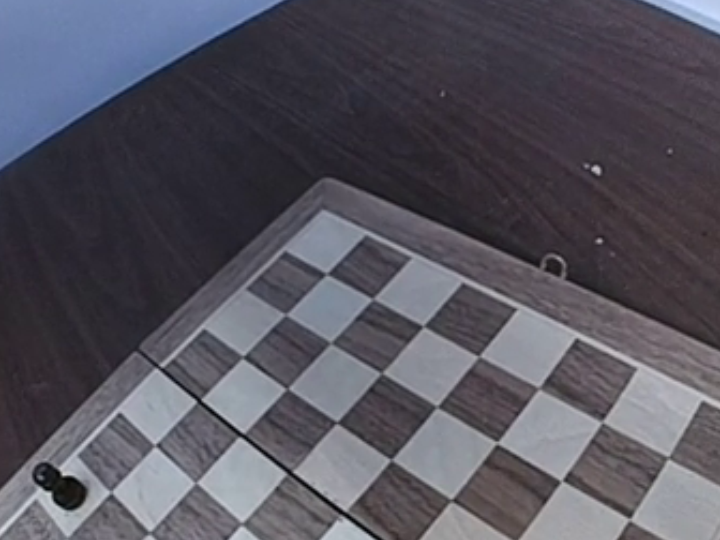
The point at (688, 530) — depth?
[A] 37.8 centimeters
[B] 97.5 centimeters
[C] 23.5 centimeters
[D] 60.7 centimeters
[C]
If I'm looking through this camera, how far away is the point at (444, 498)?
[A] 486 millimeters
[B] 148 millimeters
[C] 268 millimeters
[C]
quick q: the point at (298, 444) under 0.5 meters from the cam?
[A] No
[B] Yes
[B]
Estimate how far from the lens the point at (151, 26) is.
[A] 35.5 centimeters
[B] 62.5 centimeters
[B]
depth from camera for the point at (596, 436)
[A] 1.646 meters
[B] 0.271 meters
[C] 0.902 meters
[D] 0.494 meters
[B]
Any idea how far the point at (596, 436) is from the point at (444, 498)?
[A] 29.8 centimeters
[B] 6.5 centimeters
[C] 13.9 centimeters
[B]
